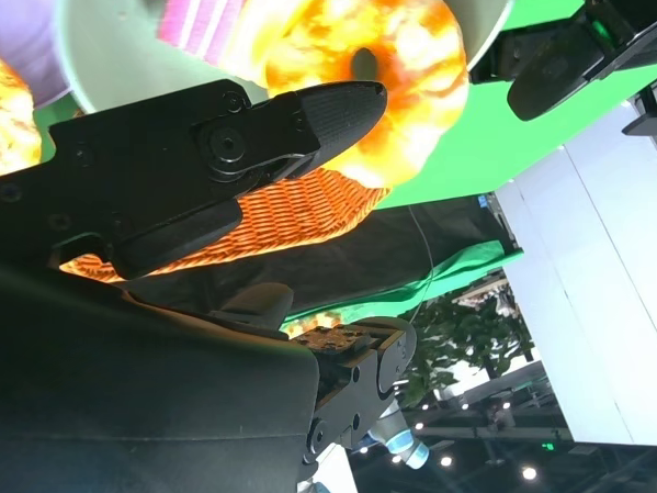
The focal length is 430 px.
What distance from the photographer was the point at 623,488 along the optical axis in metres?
4.003

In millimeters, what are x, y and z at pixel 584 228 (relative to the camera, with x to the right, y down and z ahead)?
(1272, -87, 2093)

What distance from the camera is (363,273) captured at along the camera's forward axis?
1.029 metres

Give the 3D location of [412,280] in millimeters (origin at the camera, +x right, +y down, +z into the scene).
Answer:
(213, 86, 1070)

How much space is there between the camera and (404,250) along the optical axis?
3.581ft

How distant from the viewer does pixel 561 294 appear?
2261mm

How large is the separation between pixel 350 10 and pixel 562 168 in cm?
232.5

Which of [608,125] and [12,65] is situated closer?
[12,65]

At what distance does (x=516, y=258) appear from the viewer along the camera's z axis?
1.159m

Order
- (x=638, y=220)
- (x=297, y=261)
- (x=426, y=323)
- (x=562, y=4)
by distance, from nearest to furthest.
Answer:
(x=562, y=4)
(x=297, y=261)
(x=638, y=220)
(x=426, y=323)

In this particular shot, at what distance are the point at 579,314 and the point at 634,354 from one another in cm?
29.5

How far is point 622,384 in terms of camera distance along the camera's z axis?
2048mm

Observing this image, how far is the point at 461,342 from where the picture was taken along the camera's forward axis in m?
4.365

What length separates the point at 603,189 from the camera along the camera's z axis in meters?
1.984

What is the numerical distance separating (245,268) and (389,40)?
2.635ft

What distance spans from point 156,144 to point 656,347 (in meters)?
2.408

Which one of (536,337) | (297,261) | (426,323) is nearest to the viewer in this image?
(297,261)

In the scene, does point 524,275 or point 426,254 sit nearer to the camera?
point 426,254

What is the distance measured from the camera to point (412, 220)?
113.4cm

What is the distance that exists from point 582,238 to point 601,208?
0.180 meters

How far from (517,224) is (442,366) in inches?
94.99

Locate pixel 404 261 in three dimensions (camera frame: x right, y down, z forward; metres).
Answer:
(0.192, 0.039, 1.079)
